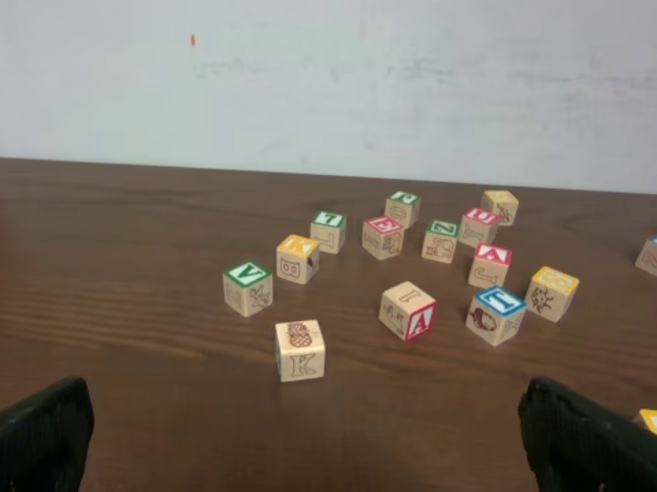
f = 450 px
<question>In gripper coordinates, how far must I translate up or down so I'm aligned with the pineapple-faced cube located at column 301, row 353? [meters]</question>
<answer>down: 0.120</answer>
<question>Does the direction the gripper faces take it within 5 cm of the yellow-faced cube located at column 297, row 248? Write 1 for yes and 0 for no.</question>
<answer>0</answer>
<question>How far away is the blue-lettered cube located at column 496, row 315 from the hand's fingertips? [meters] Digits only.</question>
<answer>0.278</answer>
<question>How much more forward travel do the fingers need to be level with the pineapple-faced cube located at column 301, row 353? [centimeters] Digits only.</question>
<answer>16.2</answer>
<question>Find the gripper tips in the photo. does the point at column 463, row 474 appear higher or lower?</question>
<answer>lower</answer>
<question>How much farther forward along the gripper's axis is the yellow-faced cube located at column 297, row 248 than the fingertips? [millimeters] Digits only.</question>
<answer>286</answer>
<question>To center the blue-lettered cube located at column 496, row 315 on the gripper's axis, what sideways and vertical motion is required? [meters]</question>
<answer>right: 0.145; down: 0.119</answer>
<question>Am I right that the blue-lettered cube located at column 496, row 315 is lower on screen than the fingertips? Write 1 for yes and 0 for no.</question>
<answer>0</answer>
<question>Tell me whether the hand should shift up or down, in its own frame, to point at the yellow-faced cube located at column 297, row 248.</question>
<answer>down</answer>
